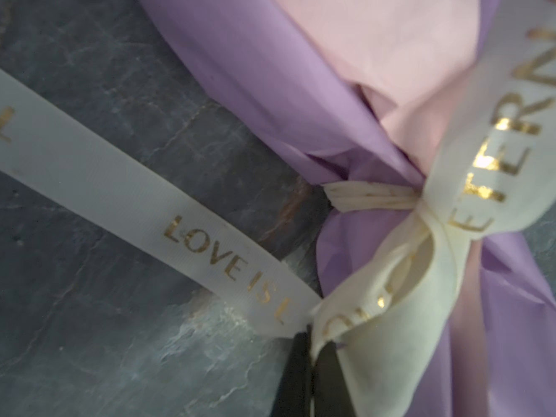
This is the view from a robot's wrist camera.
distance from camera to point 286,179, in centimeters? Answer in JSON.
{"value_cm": 12.2}
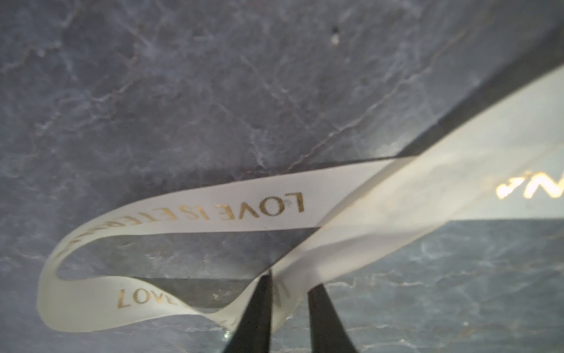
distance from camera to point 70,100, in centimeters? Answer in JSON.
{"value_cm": 6.6}
